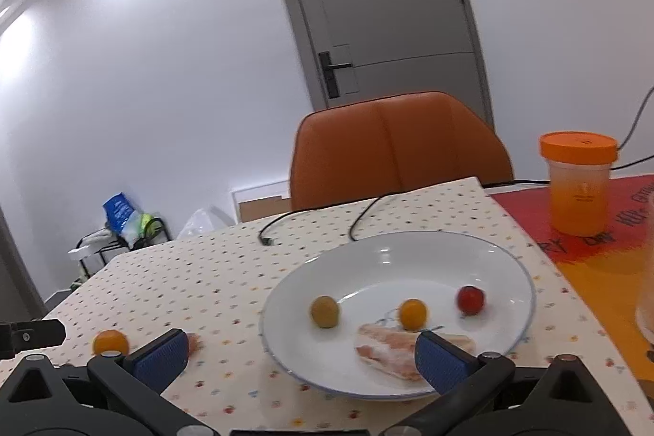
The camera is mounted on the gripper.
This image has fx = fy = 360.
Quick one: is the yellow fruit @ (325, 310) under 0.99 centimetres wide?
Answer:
no
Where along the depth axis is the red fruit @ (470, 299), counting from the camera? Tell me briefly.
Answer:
The red fruit @ (470, 299) sits 24.7 centimetres from the camera.
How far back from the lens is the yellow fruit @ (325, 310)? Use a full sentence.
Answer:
The distance between the camera and the yellow fruit @ (325, 310) comes out to 28.4 centimetres.
